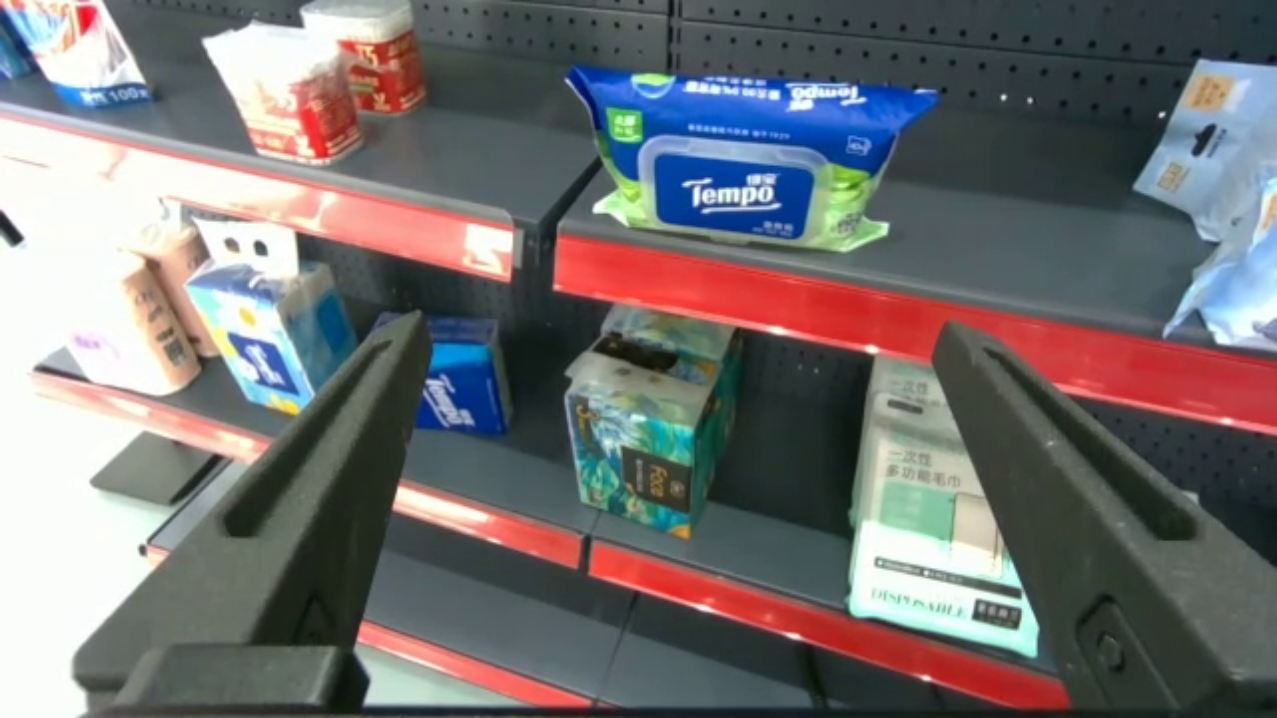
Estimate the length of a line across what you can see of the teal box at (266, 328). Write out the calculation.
Physical size ≈ 15.3 cm
Edge pixels: (221, 354), (335, 291)
Size in the image = √((335 - 221)² + (354 - 291)²) = 130 px
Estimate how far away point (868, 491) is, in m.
0.645
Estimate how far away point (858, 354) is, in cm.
77.3
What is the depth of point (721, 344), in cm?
64.0
